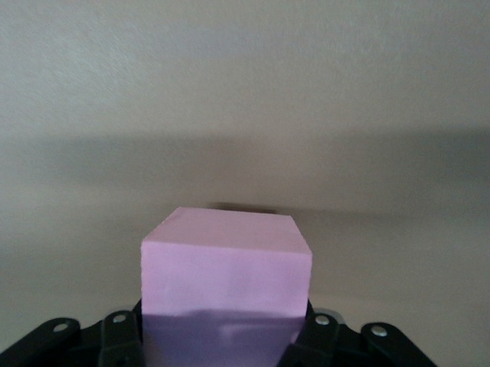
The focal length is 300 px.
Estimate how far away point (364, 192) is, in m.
0.177
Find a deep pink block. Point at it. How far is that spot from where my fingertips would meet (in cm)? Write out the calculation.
Where the fingertips would meet: pixel (228, 298), depth ~ 16.4 cm
Deep pink block: pixel (225, 274), depth ~ 10.4 cm
Ahead = object depth - fingertip depth = 10.4 - 16.4 = -6.0 cm
Right of the fingertips ~ 0.3 cm
Down from the fingertips ~ -3.1 cm
Straight-line distance = sqrt(ahead**2 + right**2 + down**2) = sqrt((-6.0)**2 + 0.3**2 + (-3.1)**2) = 6.8 cm
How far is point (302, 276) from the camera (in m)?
0.106
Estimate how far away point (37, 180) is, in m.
0.188
